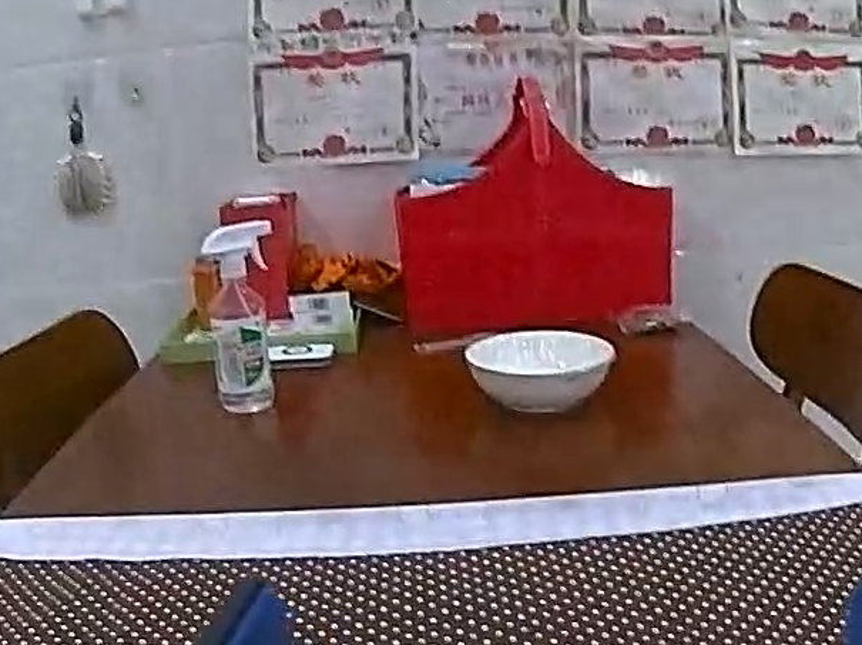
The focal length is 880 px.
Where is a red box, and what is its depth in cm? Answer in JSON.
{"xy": [542, 238], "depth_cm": 127.1}
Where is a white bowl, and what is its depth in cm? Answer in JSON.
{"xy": [542, 373], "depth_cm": 91.5}
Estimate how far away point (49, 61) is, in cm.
124.7
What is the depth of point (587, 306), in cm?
130.9
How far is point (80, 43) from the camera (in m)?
1.249
